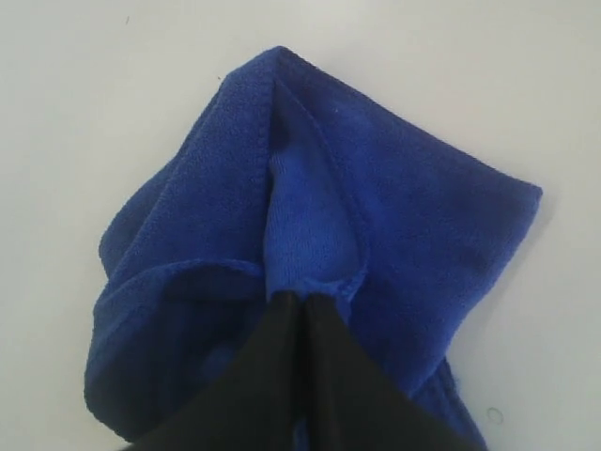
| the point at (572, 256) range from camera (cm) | 17.8 |
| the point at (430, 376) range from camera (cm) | 18.1 |
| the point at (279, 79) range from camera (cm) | 21.7 |
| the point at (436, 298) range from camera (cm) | 18.4 |
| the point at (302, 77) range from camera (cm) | 22.3 |
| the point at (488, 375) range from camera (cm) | 18.1 |
